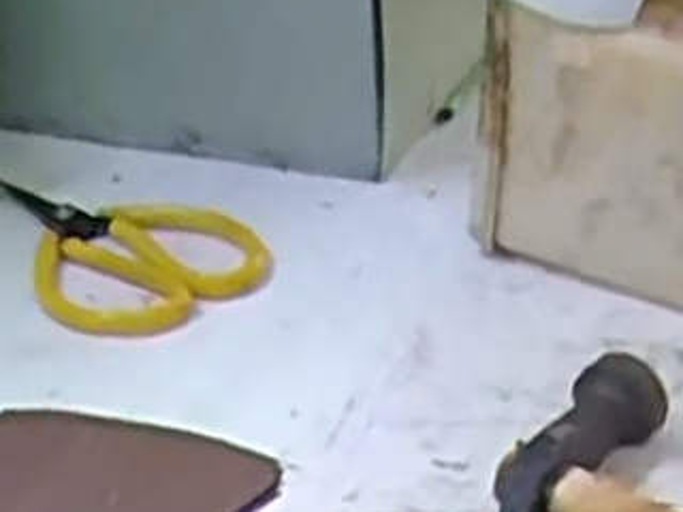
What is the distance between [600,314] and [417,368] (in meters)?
0.08

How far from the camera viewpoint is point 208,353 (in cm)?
59.2

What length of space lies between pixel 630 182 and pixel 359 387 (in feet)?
0.46

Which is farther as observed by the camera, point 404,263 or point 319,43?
point 319,43

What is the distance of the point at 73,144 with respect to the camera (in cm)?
78.2

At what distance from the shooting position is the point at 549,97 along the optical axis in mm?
593

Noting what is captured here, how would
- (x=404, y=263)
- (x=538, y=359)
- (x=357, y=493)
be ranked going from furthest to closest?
(x=404, y=263) → (x=538, y=359) → (x=357, y=493)

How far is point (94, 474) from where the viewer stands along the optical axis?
21.02 inches

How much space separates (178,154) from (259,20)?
3.18 inches

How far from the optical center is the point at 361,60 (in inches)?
28.70

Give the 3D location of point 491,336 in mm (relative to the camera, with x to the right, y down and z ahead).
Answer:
(62, 33, 597)

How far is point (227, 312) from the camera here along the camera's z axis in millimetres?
629

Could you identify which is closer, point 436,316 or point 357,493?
point 357,493

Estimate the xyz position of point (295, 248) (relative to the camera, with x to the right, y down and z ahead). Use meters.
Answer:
(-0.021, -0.003, 0.666)

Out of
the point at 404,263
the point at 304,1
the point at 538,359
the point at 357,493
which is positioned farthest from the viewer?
the point at 304,1

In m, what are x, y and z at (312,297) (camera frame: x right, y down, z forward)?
(-0.012, 0.018, 0.633)

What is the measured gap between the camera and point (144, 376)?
1.875ft

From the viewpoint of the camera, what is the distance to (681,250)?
0.59 m

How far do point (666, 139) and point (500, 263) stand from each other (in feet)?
0.31

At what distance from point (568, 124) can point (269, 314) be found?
0.15 meters

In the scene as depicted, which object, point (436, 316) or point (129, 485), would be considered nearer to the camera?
point (129, 485)

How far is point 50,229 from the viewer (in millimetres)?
697

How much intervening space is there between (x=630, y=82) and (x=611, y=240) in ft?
0.25
